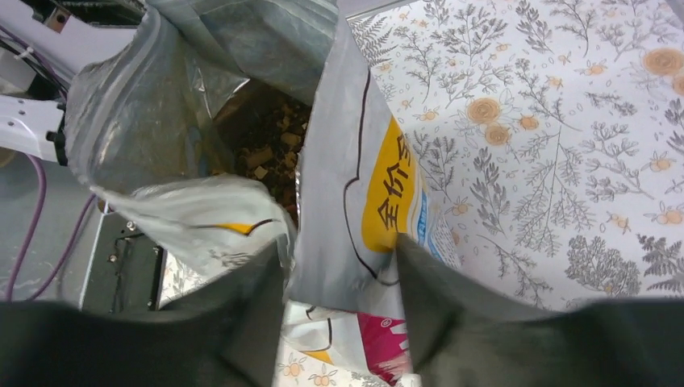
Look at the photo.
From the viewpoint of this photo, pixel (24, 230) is 611 millimetres away.
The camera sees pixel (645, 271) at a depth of 321 millimetres.
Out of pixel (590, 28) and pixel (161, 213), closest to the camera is pixel (161, 213).
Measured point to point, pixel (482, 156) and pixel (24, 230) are 765 millimetres apart.
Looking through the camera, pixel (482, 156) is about 416 millimetres away.
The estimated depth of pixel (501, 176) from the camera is 400 millimetres.
